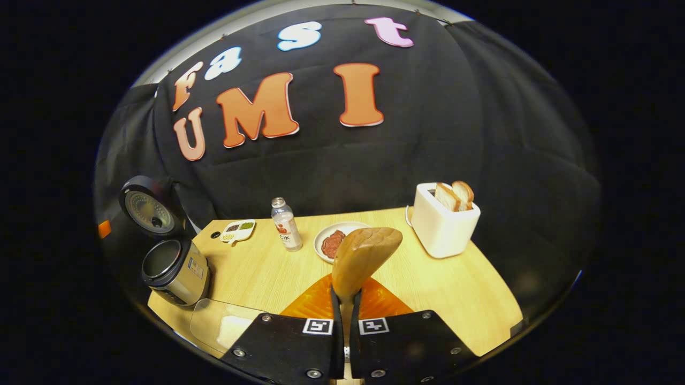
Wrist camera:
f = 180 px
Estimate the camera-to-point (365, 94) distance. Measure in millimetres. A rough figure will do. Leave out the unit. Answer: 411
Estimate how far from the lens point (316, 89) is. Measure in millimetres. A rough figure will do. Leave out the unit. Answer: 399
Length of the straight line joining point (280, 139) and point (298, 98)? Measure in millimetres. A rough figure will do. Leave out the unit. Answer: 155
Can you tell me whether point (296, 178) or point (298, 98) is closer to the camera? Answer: point (298, 98)
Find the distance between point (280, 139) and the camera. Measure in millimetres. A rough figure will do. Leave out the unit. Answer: 480
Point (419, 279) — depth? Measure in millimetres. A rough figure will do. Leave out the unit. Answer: 301
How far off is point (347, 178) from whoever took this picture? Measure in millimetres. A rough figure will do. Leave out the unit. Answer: 556
